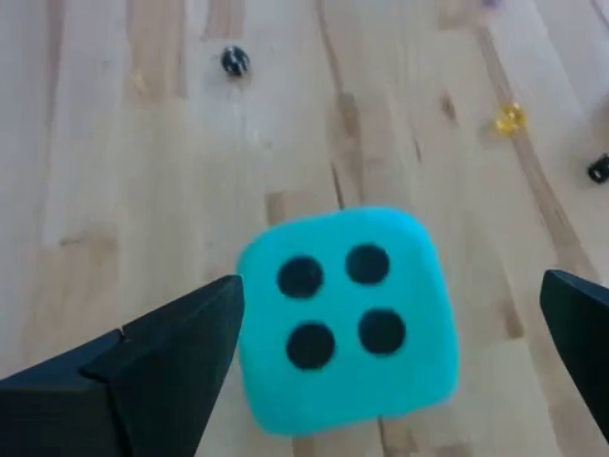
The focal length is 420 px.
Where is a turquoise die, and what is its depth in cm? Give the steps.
Pixel: (349, 349)
Endpoints: (321, 216), (362, 420)
Size in the image = √((362 − 321)² + (420 − 216)²) = 208 px
Physical size ≈ 7.5 cm
Distance = focal length × physical size / size in the image = 420 × 7.5 / 208 = 15.1 cm
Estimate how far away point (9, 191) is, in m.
0.25
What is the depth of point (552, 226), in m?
0.25
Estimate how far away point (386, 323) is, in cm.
14.9
